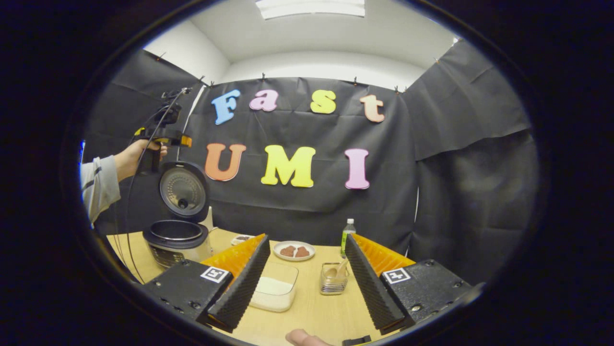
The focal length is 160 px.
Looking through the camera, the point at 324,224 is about 95.6 cm away.
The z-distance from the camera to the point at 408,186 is 90.6 cm.
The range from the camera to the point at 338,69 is 116.0 cm.
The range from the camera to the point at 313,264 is 57.3 cm.
